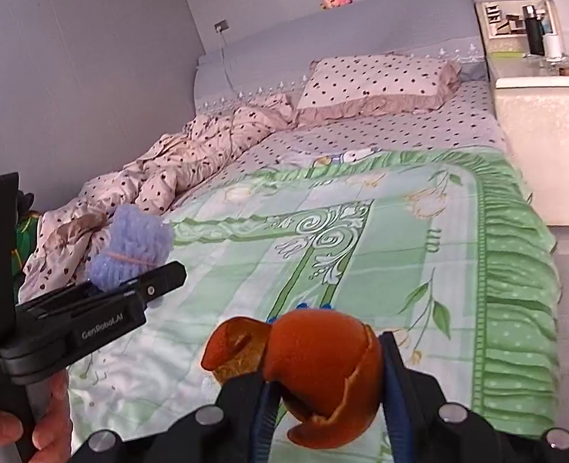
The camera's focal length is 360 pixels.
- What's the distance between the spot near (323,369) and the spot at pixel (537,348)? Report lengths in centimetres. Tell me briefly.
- Just about 35 cm.
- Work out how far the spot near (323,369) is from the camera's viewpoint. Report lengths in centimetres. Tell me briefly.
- About 10 cm.
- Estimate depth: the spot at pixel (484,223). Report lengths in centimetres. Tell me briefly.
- Roughly 51 cm from the viewpoint.
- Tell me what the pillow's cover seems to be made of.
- It seems to be made of soft fabric.
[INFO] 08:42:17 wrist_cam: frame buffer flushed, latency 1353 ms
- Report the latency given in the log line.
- The logged latency is 1353 ms.
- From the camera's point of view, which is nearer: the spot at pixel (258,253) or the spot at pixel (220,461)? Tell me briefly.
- the spot at pixel (220,461)
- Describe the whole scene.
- A bed stands against a grey-purple wall, with a green patterned cover over its near part and pink spotted bedding and a pillow farther back. Black gripper parts frame the view, with a curled orange peel-like object at the front and a fuzzy pale purple bundle on the left. A pale cabinet with some items on it stands at the right.
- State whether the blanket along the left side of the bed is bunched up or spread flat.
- Bunched up.
